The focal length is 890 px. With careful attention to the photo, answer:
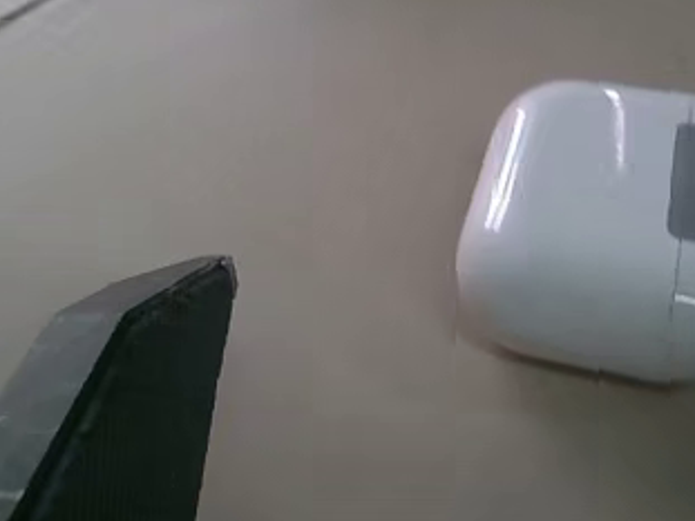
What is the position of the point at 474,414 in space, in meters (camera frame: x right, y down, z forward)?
(0.020, 0.024, 0.138)

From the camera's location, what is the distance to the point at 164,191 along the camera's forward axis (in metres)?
0.175

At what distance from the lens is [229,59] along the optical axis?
202mm

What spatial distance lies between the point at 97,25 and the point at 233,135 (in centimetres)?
5.5

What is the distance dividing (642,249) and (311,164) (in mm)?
74

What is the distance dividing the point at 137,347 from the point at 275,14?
152 millimetres

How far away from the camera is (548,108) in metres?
0.146

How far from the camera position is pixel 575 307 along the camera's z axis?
0.126 metres

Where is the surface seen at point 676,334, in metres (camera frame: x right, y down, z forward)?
(0.046, 0.011, 0.120)

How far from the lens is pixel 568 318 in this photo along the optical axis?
12.7 centimetres

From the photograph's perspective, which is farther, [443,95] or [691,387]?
[443,95]

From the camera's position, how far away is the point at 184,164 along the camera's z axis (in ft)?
0.592

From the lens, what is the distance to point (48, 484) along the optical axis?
63mm

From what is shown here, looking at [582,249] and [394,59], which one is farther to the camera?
[394,59]

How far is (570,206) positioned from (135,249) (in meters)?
0.081

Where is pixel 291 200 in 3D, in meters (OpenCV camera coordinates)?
(-0.010, -0.012, 0.170)

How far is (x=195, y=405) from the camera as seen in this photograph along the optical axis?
3.55 inches

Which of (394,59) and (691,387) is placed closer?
(691,387)

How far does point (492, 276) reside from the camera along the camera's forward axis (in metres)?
0.130
